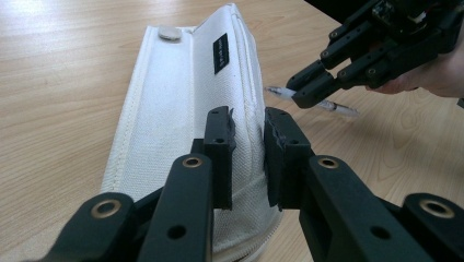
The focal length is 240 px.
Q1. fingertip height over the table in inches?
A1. 3.4 in

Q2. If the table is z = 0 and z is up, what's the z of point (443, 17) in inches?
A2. 5.3 in

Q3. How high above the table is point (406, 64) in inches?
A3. 4.1 in

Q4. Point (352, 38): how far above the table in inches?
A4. 3.6 in

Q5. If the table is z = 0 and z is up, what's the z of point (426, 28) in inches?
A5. 5.0 in

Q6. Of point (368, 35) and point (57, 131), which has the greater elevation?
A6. point (368, 35)

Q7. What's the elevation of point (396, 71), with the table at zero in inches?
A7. 3.8 in

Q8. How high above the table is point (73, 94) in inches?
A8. 0.0 in

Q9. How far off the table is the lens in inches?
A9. 6.5 in

